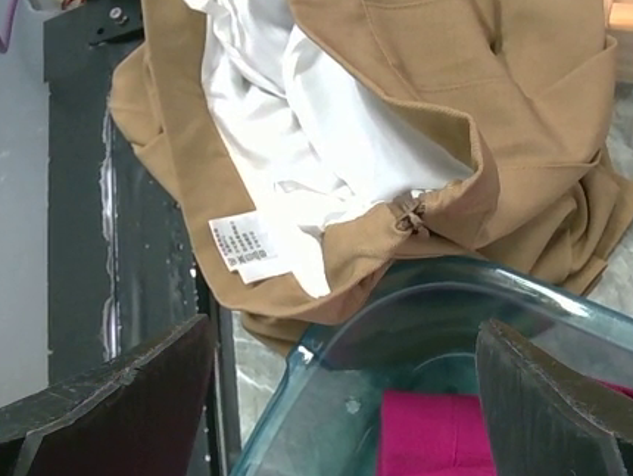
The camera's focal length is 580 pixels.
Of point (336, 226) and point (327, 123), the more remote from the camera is point (327, 123).
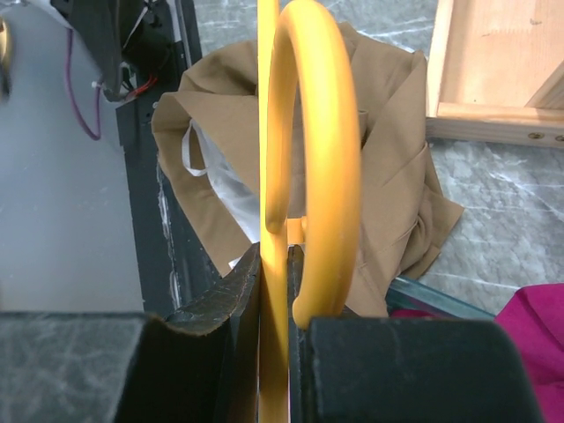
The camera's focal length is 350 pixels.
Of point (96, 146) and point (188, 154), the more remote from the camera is point (96, 146).
